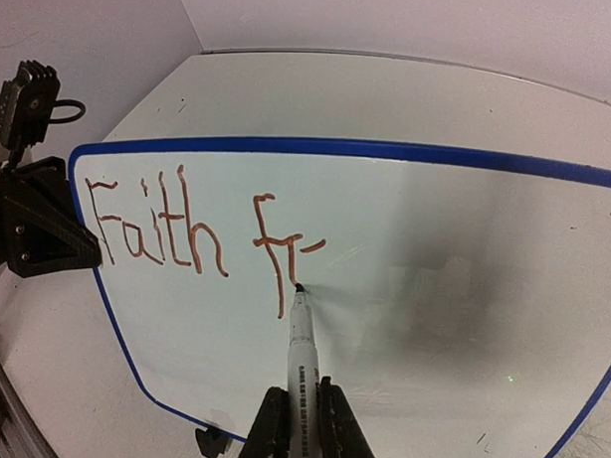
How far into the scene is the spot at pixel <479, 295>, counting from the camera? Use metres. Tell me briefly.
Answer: The range from the camera to the spot at pixel <479, 295> is 0.114m.
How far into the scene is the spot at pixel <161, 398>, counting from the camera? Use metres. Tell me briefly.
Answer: The range from the camera to the spot at pixel <161, 398> is 0.236m.
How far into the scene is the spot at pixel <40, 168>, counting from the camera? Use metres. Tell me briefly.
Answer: The range from the camera to the spot at pixel <40, 168> is 0.197m.
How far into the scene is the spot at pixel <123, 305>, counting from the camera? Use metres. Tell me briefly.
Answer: The range from the camera to the spot at pixel <123, 305> is 0.197m.
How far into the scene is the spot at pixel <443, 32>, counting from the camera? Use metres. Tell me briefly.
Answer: The range from the camera to the spot at pixel <443, 32> is 0.456m.
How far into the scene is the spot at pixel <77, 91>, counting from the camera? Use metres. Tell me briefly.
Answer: The range from the camera to the spot at pixel <77, 91> is 0.514m.
